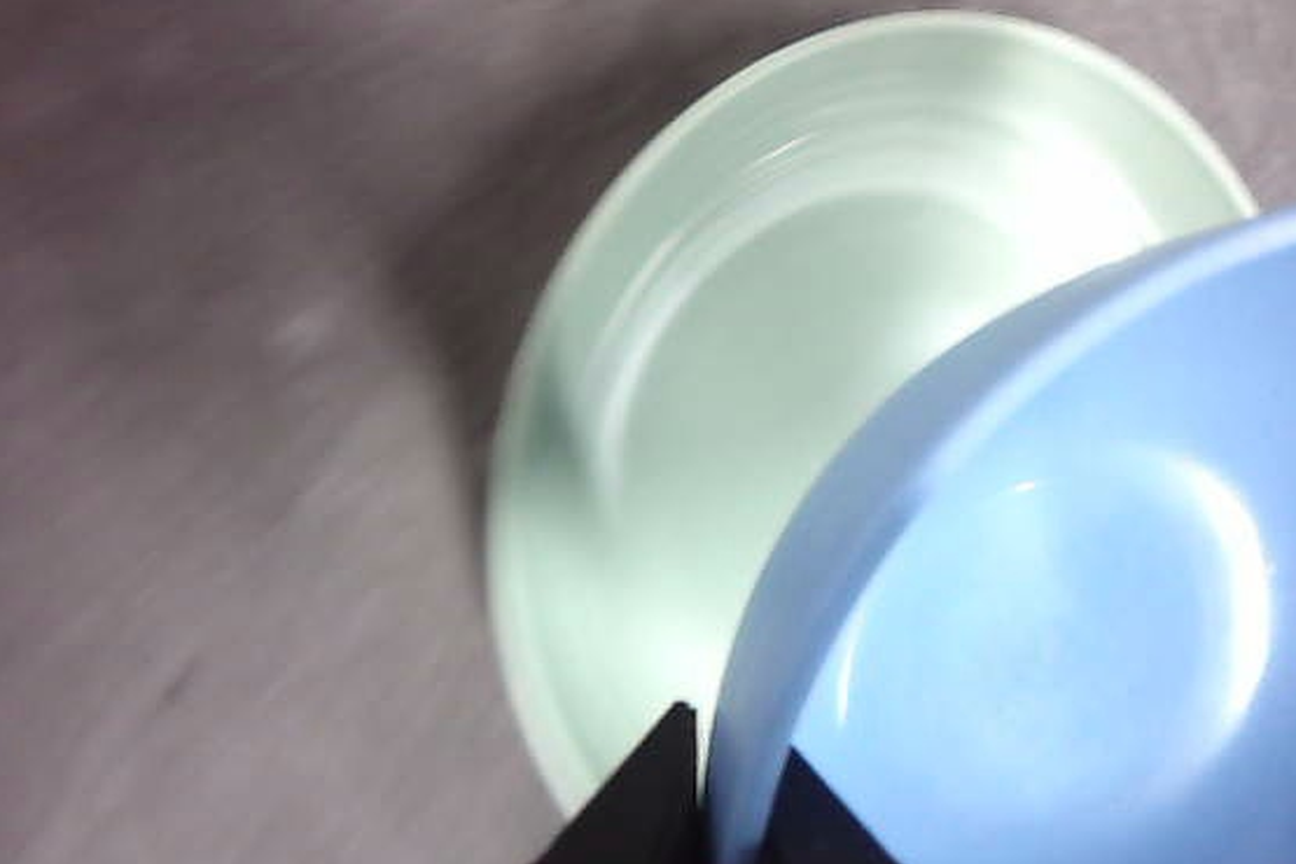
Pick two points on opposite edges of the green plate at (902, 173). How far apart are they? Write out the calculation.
Physical span ~ 17.2 cm
Edge pixels: (493, 604), (1091, 47)
Span in the image = sqrt((1091 - 493)**2 + (604 - 47)**2) = 817 px
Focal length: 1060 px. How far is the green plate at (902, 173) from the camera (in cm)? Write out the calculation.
Distance = focal length * physical span / span in the image = 1060 * 17.2 / 817 = 22.3 cm
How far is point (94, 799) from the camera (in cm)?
20.0
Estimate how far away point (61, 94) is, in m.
0.189
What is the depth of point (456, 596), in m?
0.220
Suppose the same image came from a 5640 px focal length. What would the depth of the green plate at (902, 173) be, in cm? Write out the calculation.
Distance = focal length * physical span / span in the image = 5640 * 17.2 / 817 = 118.7 cm
